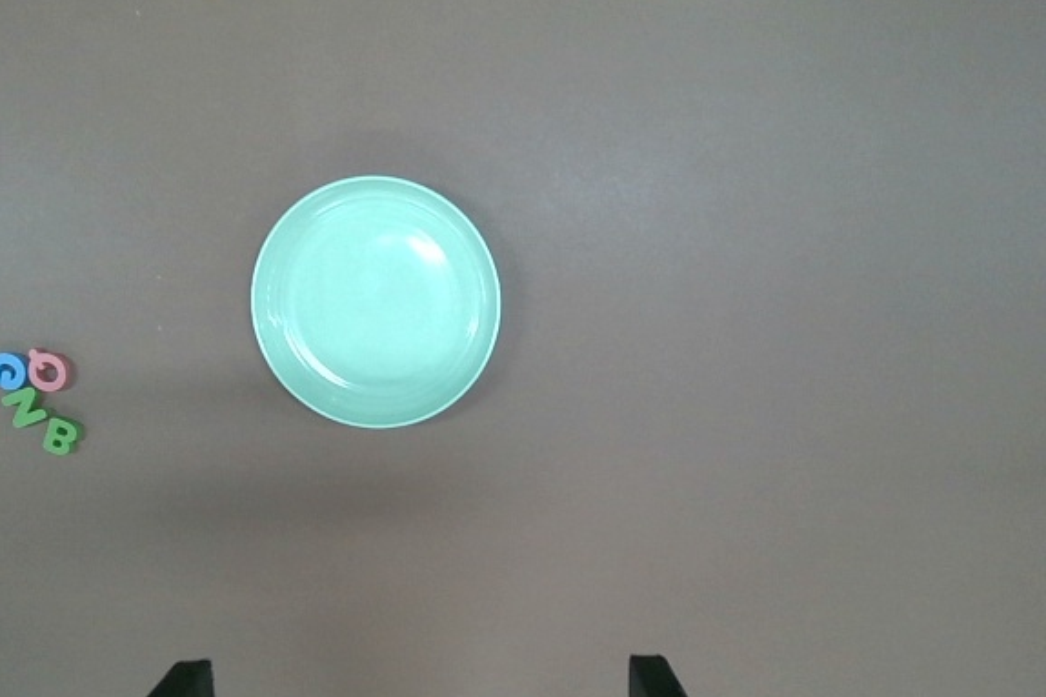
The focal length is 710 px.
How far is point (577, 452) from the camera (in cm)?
60.5
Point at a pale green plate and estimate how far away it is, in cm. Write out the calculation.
Location: (377, 288)
Endpoints: (375, 177), (375, 426)
Apparent size = 426 - 177 = 249 px
Real size ≈ 19.7 cm
Depth = focal length · real size / apparent size = 710 · 19.7 / 249 = 56.2 cm
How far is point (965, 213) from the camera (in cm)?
56.0
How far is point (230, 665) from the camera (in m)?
0.651
